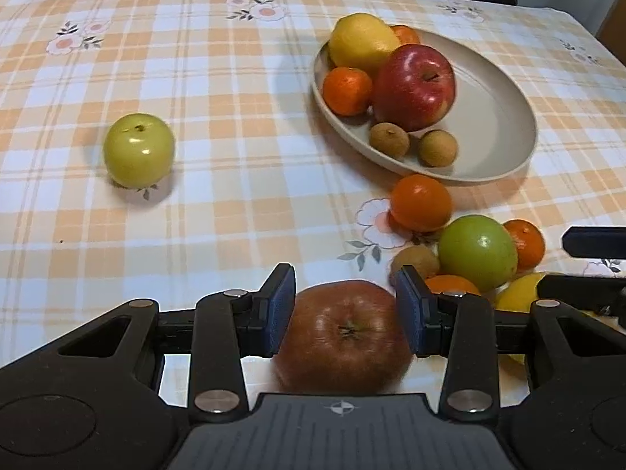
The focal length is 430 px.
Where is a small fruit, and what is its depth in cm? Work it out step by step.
Location: (421, 202)
Edge pixels: (390, 203), (452, 203)
Size in the image = 452 - 390 = 62 px
Real size ~ 3.9 cm
Depth = focal length * real size / size in the image = 430 * 3.9 / 62 = 27.0 cm
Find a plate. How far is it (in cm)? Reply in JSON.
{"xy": [491, 119], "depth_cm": 37.2}
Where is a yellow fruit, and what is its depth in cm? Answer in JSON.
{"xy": [360, 41], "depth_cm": 32.8}
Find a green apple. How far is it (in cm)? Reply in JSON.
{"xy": [140, 140], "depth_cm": 23.3}
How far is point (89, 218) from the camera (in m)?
0.23
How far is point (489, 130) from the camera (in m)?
0.36
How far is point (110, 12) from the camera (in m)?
0.39
